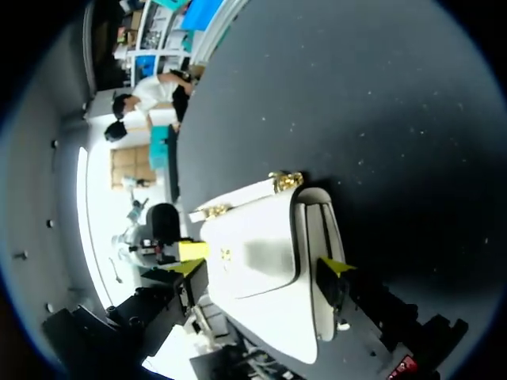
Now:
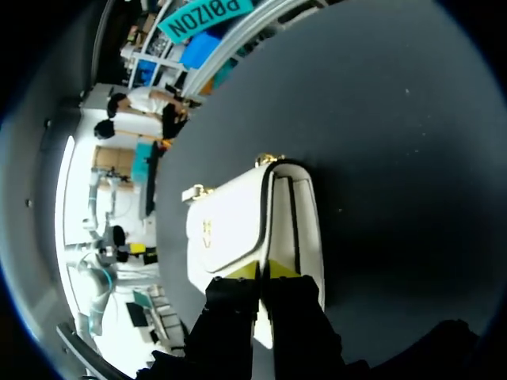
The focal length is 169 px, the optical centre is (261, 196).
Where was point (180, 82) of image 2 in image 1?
[185, 65]
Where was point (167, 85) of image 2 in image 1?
[172, 70]
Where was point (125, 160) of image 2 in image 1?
[143, 155]
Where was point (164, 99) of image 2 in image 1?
[172, 81]
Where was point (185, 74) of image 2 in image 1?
[188, 57]
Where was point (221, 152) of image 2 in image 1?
[271, 53]
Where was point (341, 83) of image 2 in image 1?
out of view
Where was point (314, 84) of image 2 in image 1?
out of view
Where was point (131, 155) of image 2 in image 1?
[148, 149]
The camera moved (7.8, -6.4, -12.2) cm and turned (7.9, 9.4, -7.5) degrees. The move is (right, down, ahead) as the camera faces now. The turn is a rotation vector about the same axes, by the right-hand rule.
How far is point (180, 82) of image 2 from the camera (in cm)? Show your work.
In image 1: (185, 65)
Lens distortion: too large to triangulate
Estimated depth ≈ 223.8 cm
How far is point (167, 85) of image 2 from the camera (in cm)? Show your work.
In image 1: (172, 70)
Lens distortion: too large to triangulate
Estimated depth ≈ 141.0 cm
